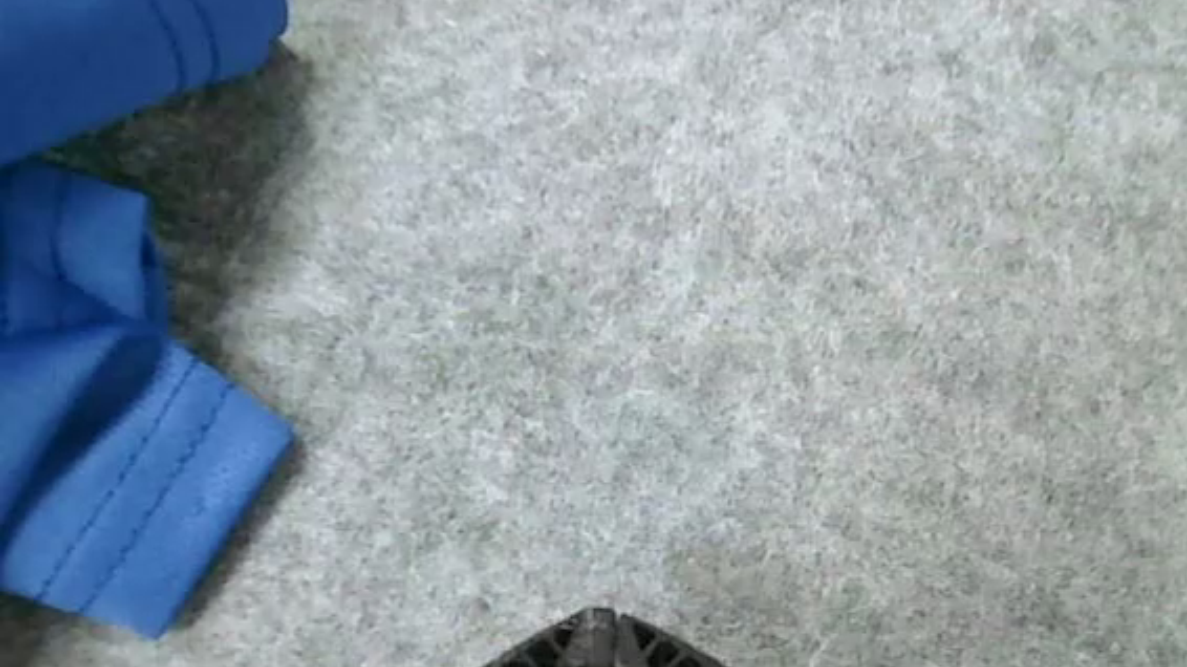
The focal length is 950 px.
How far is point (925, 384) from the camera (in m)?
0.159
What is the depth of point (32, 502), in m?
0.130
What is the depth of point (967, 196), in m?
0.162
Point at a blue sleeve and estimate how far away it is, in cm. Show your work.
Location: (137, 456)
Opposite edges: (145, 204), (145, 632)
Size in the image = 632 - 204 = 428 px
Real size: about 5.9 cm
Depth = focal length * real size / size in the image = 950 * 5.9 / 428 = 13.1 cm
